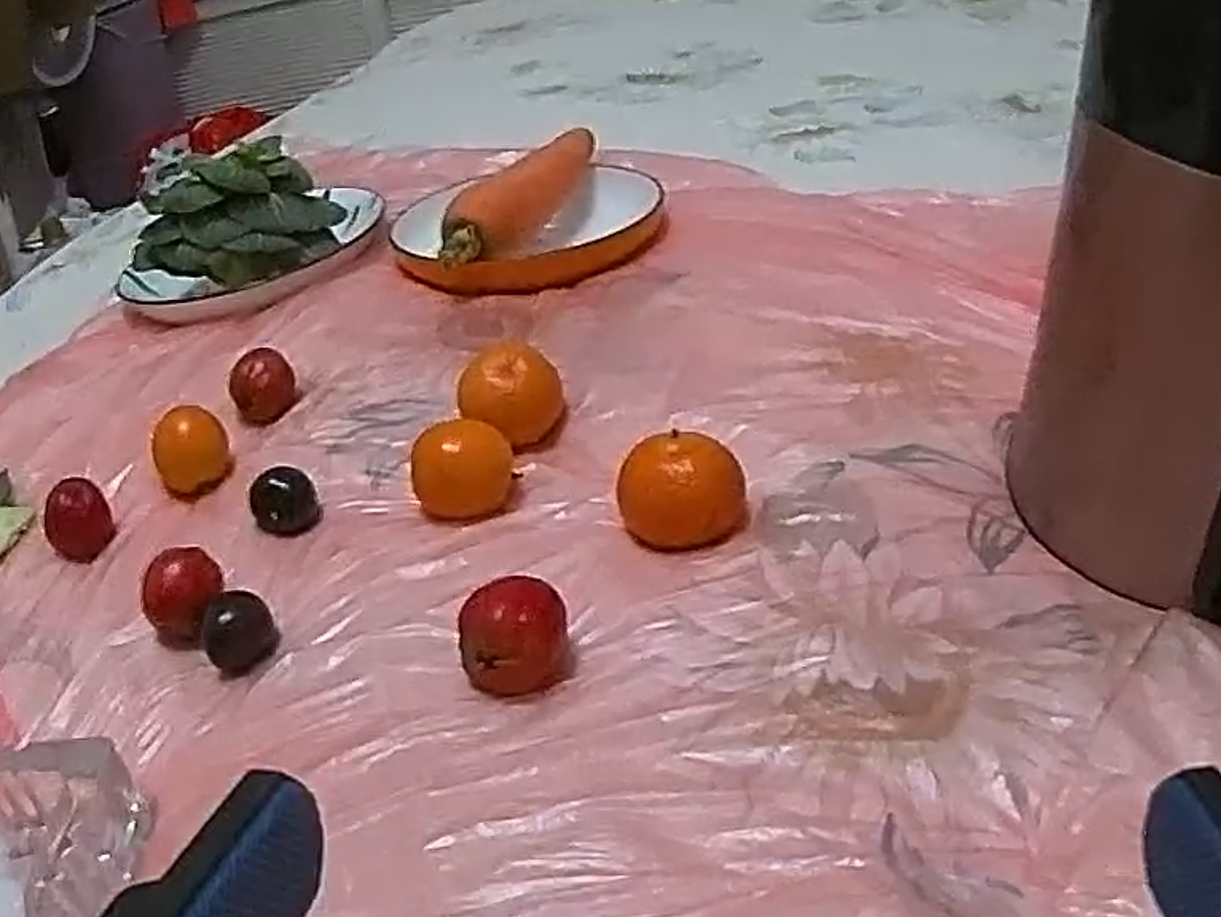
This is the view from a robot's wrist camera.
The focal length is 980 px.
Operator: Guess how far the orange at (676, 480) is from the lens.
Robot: Maybe 34 cm.
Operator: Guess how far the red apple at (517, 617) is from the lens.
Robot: Maybe 28 cm.
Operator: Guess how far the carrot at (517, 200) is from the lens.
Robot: Maybe 55 cm.
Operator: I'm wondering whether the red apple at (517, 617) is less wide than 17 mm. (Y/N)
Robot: N
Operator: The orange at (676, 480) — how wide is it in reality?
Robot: Somewhere near 5 cm.
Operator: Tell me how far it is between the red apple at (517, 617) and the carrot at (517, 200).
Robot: About 34 cm apart.
